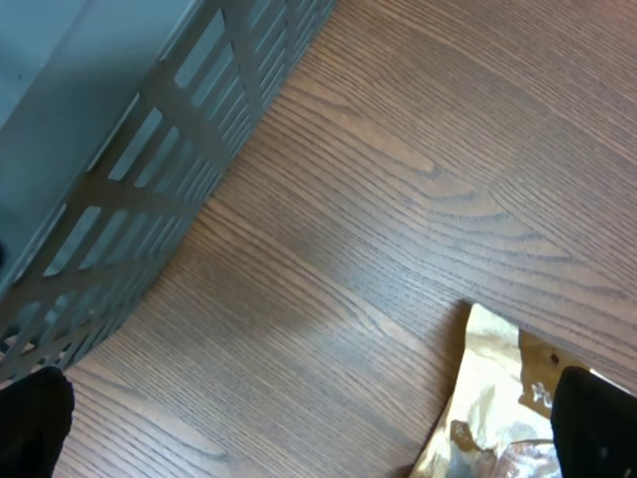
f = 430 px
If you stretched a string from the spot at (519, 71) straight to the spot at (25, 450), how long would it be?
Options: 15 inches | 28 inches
15 inches
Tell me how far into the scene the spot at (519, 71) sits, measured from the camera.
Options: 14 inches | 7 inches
14 inches
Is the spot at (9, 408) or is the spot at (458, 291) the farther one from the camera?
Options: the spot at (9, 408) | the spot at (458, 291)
the spot at (458, 291)
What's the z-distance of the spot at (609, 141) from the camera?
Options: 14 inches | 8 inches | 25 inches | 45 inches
14 inches
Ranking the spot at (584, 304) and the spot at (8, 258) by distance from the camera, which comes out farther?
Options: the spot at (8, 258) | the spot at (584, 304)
the spot at (584, 304)
